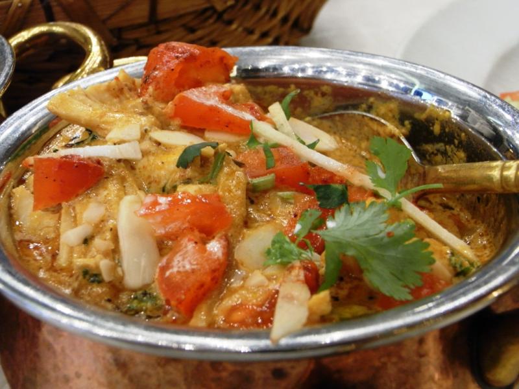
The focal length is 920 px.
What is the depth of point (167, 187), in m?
0.244
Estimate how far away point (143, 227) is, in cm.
22.8
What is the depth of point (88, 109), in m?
0.258
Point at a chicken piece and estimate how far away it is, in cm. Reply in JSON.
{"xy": [104, 106], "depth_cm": 26.2}
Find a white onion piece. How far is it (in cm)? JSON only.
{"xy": [362, 183], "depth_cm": 24.4}
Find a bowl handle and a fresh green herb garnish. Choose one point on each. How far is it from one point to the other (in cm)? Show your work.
Bowl handle: at (74, 34), depth ≈ 30.6 cm
Fresh green herb garnish: at (376, 248), depth ≈ 21.0 cm
Difference in the image plane ≈ 11.0 cm
Depth difference = 30.6 - 21.0 = 9.6 cm
Distance = √(difference in the image plane² + depth difference²) = √(11.0² + 9.6²) = 14.6 cm
